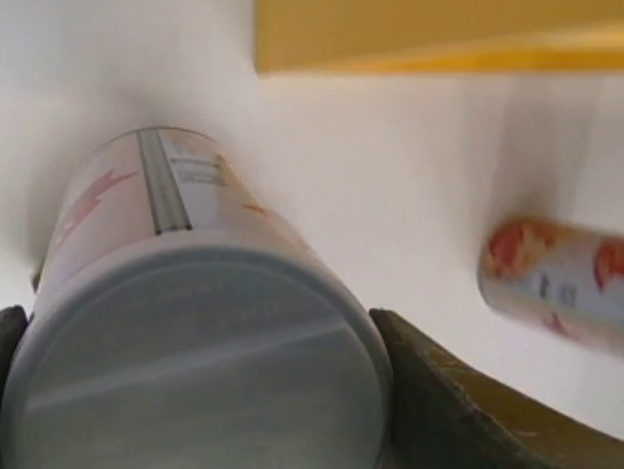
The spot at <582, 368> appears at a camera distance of 51.2cm.
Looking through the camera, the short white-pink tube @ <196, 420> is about 11.3cm away.
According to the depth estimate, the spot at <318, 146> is 40.0cm from the camera.
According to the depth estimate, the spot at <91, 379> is 10.7cm from the camera.
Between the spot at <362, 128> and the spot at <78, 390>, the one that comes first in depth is the spot at <78, 390>.
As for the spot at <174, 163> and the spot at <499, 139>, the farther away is the spot at <499, 139>.
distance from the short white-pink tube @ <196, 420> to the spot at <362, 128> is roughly 31.4cm
